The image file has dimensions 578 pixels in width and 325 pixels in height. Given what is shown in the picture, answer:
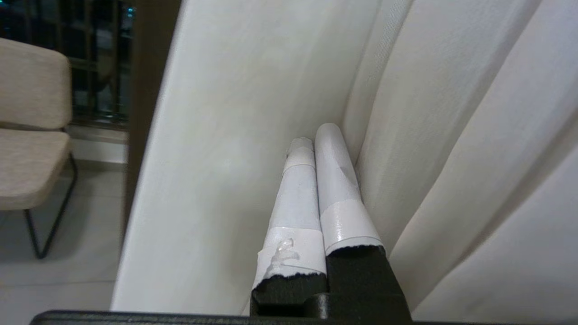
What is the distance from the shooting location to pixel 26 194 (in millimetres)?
1204

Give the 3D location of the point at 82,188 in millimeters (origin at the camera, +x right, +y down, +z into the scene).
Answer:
(-1326, 155, 1844)

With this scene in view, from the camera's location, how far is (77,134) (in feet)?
5.998

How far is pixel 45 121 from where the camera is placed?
1.521m

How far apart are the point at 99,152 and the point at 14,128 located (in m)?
0.468

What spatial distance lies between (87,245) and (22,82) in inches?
34.43

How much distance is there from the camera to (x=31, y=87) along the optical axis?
4.740 ft

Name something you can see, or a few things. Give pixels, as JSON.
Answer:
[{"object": "curtains", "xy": [253, 113]}, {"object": "chair", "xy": [27, 126]}]

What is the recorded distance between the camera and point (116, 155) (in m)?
1.980

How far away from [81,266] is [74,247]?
134mm

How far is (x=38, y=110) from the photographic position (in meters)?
1.492

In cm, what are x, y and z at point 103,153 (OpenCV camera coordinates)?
(-125.5, -7.3, 194.6)

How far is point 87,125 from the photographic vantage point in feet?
6.136

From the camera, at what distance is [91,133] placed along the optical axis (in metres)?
1.863
